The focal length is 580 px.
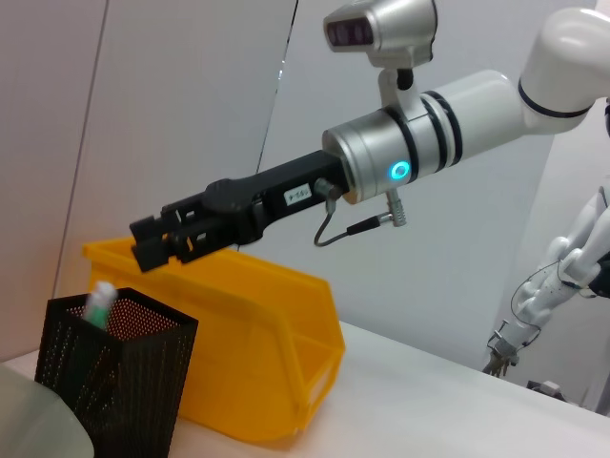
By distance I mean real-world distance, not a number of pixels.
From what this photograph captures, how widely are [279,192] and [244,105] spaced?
423 millimetres

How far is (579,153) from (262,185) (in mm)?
2210

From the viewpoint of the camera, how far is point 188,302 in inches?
18.23

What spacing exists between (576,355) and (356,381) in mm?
1964

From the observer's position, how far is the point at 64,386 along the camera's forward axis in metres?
0.37

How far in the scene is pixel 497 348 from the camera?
6.666ft

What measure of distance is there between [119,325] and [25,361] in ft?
0.48

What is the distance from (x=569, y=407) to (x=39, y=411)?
64.4 cm

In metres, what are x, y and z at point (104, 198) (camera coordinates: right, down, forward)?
(-0.190, -0.032, 0.571)

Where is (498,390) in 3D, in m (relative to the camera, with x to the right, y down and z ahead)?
(0.253, 0.201, 0.740)

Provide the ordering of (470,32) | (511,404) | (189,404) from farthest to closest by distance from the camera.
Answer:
1. (470,32)
2. (511,404)
3. (189,404)

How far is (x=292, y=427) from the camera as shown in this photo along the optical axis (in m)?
0.45

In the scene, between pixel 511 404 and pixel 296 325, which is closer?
pixel 296 325

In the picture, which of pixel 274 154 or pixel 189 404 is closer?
pixel 189 404

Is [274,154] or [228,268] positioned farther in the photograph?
[274,154]

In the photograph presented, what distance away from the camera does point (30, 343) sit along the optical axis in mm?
535

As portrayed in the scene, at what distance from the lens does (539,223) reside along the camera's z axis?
2.35 m

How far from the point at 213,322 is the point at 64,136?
204 millimetres

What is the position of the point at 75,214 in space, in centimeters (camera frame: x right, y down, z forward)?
(-20.5, -1.6, 53.9)

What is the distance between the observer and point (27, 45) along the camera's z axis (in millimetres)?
435

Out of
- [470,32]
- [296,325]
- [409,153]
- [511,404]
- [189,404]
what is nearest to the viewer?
[409,153]

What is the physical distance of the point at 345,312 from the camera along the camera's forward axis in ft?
2.94

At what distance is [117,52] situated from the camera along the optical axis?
527 millimetres
